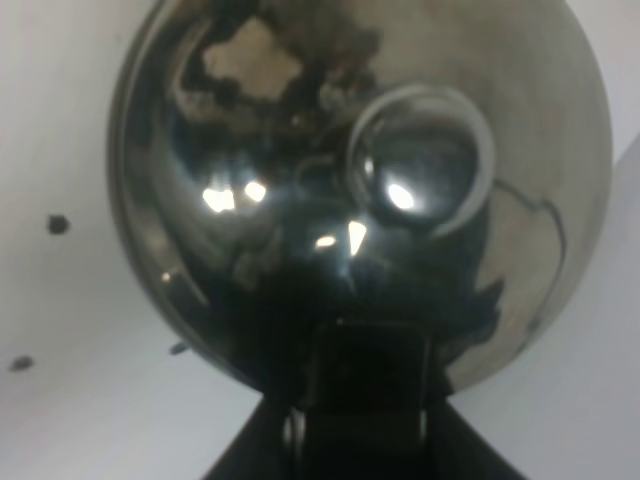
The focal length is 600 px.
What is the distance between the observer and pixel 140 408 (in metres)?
0.292

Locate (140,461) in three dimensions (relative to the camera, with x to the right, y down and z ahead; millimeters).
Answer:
(-94, 114, 319)

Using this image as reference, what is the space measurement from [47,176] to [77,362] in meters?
0.092

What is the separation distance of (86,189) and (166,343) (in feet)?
0.314

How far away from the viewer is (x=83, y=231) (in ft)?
0.693

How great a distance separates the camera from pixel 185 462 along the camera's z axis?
0.345 metres

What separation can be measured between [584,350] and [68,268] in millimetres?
385

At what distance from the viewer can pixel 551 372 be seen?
0.478 meters

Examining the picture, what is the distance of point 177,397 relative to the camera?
0.994 ft

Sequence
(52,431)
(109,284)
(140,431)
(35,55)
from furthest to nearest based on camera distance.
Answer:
(140,431), (52,431), (109,284), (35,55)

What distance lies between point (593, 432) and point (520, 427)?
60mm

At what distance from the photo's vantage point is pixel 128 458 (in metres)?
0.312

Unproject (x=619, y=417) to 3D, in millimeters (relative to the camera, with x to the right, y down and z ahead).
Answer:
(216, 125, 438)

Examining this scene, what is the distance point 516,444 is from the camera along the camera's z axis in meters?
0.496

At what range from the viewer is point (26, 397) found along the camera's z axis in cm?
24.5

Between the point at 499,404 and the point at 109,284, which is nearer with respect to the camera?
the point at 109,284

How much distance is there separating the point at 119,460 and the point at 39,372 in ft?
0.294

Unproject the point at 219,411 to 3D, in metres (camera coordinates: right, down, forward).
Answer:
(-0.055, 0.092, 0.333)

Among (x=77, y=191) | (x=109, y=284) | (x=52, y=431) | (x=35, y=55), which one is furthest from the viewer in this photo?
(x=52, y=431)

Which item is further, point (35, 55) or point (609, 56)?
point (609, 56)

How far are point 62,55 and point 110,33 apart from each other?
1.5 centimetres

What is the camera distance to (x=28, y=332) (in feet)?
0.740

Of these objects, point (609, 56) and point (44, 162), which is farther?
point (609, 56)
